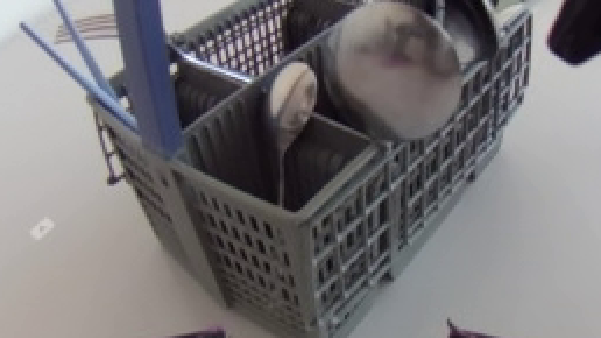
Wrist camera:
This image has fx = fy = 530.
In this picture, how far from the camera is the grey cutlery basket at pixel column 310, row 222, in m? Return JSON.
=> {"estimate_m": 0.184}
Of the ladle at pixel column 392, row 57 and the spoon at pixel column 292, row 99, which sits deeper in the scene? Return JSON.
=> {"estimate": "spoon"}
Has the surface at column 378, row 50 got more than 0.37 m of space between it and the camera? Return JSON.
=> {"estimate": false}
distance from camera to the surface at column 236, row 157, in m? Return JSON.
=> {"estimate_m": 0.250}
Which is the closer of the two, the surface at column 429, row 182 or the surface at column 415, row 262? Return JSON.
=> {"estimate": "surface at column 429, row 182"}
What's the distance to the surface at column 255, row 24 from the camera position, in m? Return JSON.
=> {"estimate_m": 0.327}
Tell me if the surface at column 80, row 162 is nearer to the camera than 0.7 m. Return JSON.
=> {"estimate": true}
